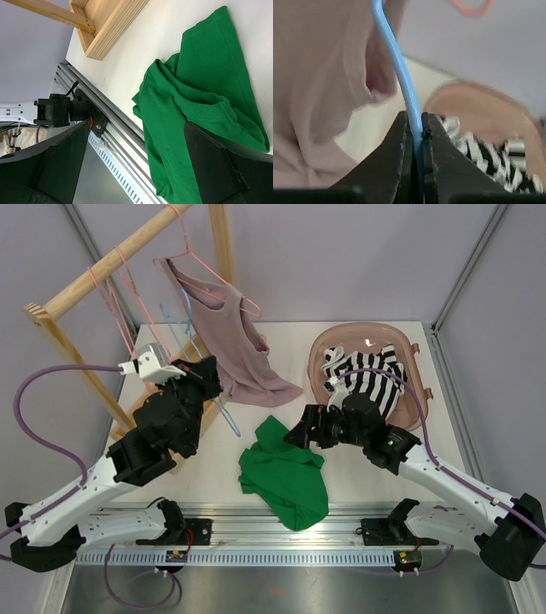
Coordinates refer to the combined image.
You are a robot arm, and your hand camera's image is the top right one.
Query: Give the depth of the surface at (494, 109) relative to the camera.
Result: 32.3 inches
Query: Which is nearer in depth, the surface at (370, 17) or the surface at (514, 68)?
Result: The surface at (370, 17)
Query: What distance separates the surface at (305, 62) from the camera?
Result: 17.0 inches
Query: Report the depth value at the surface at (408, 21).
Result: 31.4 inches
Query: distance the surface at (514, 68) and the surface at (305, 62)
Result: 23.9 inches
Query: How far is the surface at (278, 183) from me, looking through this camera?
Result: 21.9 inches
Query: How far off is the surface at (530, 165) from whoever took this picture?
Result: 31.9 inches
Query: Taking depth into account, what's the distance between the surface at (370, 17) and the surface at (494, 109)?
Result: 20.7 inches
